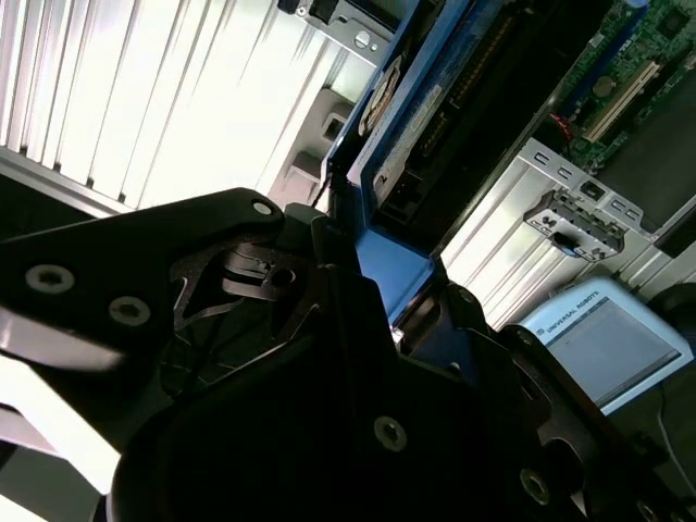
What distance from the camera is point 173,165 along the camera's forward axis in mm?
504

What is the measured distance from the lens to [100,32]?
0.434 meters

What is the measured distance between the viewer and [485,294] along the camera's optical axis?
58.0 centimetres

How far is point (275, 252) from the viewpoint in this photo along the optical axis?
106 mm

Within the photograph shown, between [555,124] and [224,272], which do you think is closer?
[224,272]

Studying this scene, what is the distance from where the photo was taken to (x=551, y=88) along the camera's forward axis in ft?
0.360

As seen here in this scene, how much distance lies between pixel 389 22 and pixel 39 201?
1.575 m

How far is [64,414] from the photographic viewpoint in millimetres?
62

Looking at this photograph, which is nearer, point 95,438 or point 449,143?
point 95,438

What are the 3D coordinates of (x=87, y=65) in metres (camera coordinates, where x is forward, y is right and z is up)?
(0.451, -0.274, 0.204)

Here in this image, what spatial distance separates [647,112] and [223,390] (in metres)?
0.520

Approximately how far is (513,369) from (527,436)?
1.9cm

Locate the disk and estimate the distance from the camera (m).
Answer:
(435,121), 0.119 m

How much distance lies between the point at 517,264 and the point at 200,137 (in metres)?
0.418

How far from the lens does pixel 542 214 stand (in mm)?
376

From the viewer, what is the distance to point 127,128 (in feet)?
1.587

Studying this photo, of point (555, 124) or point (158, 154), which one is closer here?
point (555, 124)

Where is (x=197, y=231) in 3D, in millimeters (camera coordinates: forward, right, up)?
(90, -31, 6)
